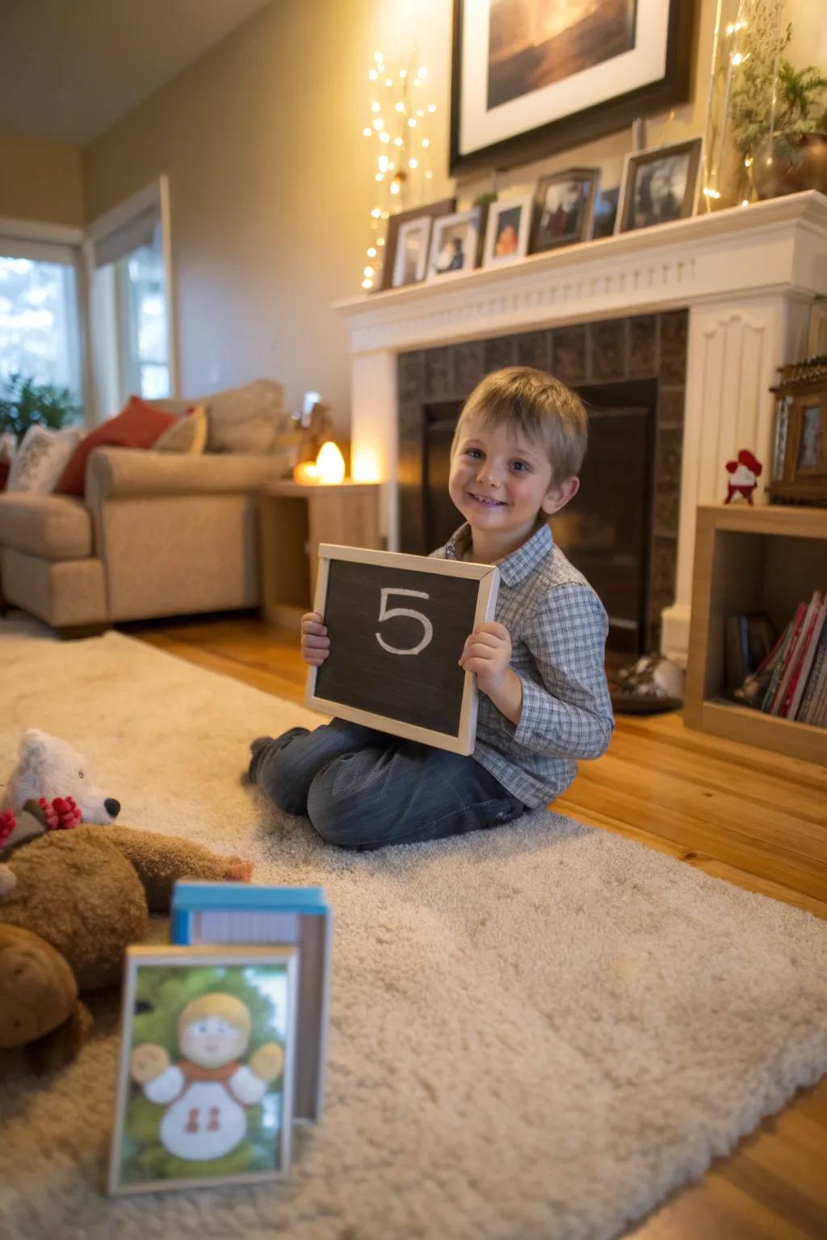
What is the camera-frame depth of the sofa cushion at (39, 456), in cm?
352.3
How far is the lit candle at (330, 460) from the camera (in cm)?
330.5
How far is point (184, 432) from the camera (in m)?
3.303
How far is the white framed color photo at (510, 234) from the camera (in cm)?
272.7
